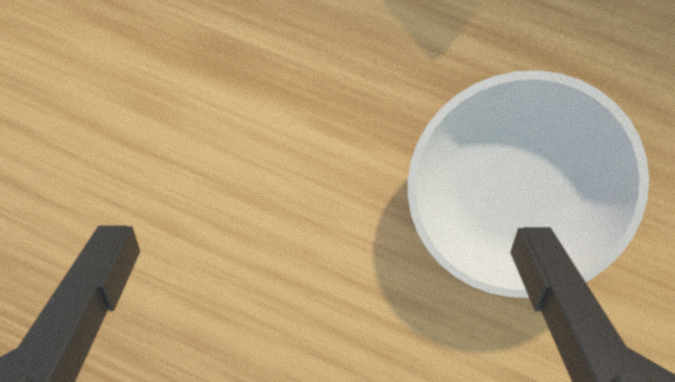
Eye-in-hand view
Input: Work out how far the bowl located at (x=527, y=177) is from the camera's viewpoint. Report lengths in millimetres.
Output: 186 mm
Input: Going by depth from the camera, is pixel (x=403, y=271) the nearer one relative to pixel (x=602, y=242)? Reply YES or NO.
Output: NO
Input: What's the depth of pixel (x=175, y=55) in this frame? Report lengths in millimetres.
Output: 206 mm
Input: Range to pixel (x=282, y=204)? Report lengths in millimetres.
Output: 208 mm
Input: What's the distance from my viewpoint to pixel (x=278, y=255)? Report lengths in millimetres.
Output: 212 mm
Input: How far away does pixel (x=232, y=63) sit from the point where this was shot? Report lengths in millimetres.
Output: 202 mm
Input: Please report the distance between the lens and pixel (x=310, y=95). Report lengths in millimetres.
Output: 199 mm
